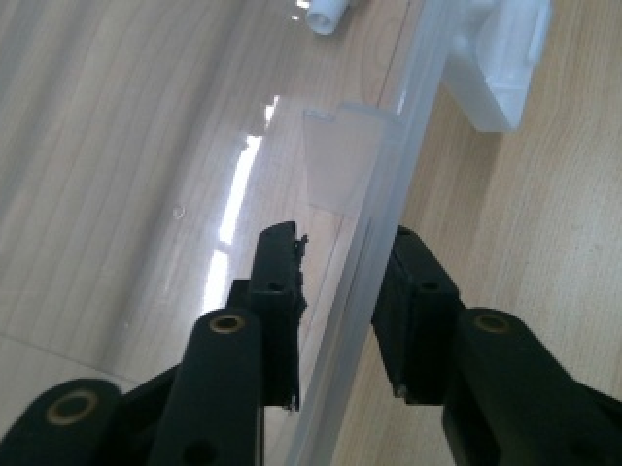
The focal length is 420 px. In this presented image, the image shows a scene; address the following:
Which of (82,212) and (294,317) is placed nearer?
(294,317)

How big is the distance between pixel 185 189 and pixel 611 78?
0.19 metres

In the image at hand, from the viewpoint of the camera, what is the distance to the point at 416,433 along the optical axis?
0.17 metres

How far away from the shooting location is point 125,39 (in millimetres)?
189

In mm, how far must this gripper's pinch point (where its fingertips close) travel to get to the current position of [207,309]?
79

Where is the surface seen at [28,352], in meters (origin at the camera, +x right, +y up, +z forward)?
(-0.118, -0.050, 0.168)

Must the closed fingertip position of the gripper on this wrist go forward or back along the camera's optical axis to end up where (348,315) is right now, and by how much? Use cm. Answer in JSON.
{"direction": "back", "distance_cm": 3.1}

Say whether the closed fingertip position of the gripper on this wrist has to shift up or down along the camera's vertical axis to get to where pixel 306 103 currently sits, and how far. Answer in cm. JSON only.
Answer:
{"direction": "up", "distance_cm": 6.4}

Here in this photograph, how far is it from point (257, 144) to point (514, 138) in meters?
0.11

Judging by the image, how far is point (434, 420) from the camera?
0.546 ft

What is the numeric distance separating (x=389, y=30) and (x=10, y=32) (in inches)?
6.93

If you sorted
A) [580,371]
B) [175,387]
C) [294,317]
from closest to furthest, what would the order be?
[175,387] → [294,317] → [580,371]

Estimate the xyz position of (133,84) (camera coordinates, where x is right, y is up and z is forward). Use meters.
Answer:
(-0.080, 0.067, 0.186)

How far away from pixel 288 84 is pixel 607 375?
175 millimetres

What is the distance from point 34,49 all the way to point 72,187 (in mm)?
70

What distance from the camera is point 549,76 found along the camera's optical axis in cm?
18.5

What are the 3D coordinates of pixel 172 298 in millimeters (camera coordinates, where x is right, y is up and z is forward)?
(-58, -27, 173)

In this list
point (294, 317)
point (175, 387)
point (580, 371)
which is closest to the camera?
point (175, 387)

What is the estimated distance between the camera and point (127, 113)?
18.4 centimetres

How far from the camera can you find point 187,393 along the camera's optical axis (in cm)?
5.7

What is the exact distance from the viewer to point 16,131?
18.3 cm

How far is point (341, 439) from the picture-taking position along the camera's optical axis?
0.543ft

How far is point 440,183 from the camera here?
0.18 metres

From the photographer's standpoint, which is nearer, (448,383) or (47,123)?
(448,383)

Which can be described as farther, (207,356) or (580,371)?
(580,371)

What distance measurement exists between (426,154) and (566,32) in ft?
0.27

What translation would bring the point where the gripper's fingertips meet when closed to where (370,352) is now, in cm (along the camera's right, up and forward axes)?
(2.0, -4.0, 5.6)
